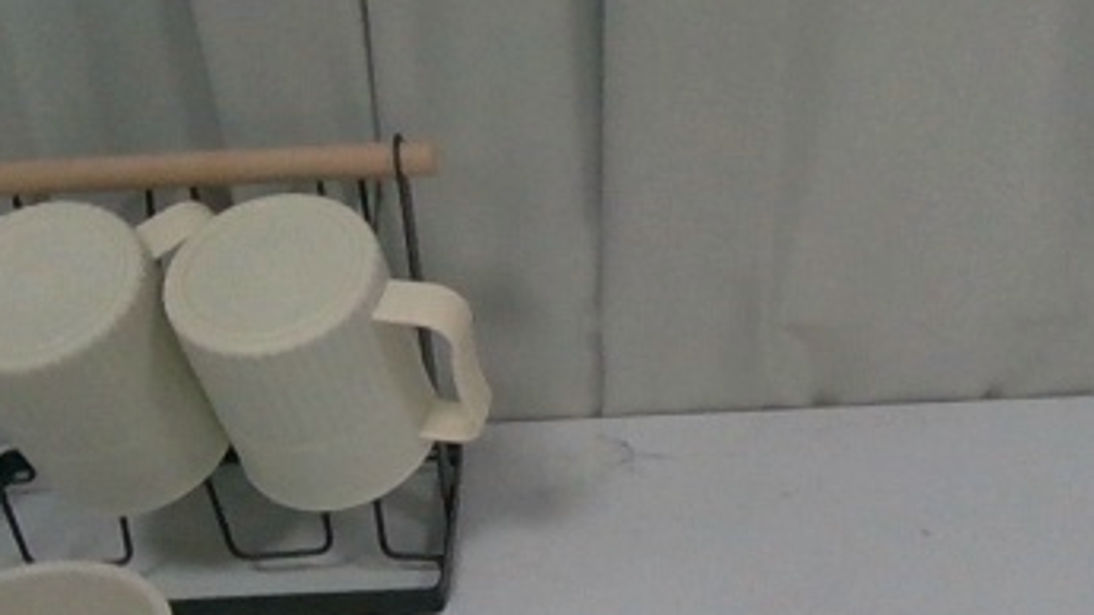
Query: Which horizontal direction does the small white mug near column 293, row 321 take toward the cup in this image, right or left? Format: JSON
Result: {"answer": "left"}
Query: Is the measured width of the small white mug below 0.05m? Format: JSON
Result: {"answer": false}
